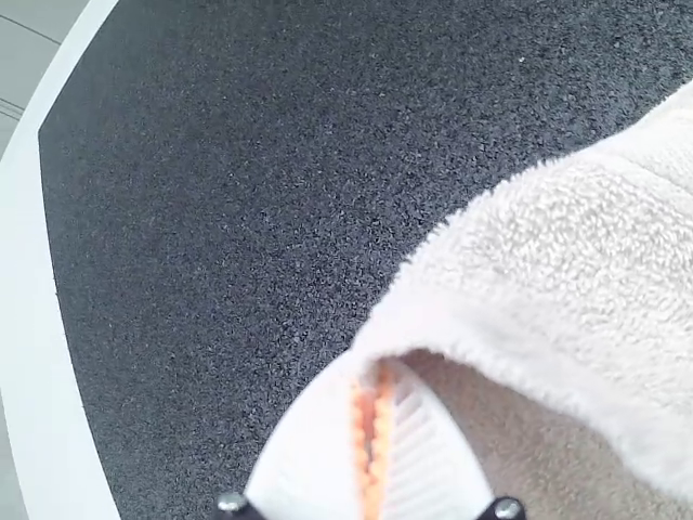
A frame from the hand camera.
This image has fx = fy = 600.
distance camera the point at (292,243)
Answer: In camera coordinates, the point at (292,243) has a depth of 26.3 cm.
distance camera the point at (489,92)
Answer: In camera coordinates, the point at (489,92) has a depth of 22.2 cm.
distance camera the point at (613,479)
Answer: In camera coordinates, the point at (613,479) has a depth of 13.8 cm.
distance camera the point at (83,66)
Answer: In camera coordinates, the point at (83,66) has a depth of 56.5 cm.
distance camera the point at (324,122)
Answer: In camera coordinates, the point at (324,122) has a depth of 27.3 cm.
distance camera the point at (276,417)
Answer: In camera coordinates, the point at (276,417) has a depth of 24.1 cm.
